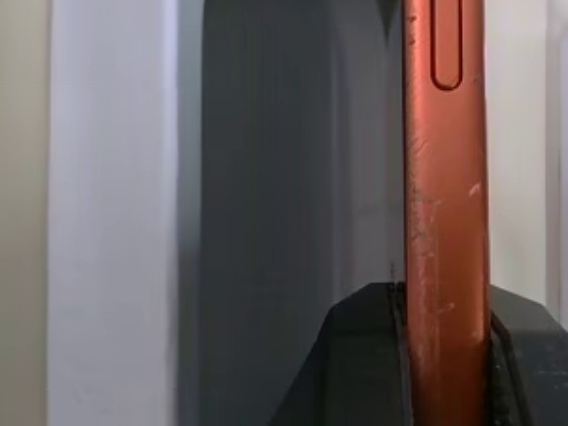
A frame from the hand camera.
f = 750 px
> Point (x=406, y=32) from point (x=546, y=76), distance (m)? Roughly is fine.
roughly 0.24 m
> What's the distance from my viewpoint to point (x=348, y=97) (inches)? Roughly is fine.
roughly 5 in
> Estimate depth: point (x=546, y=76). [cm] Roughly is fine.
roughly 29 cm
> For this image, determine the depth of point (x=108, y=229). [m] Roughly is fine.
roughly 0.08 m
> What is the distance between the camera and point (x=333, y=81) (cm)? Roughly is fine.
roughly 13 cm
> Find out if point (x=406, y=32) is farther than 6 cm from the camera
yes
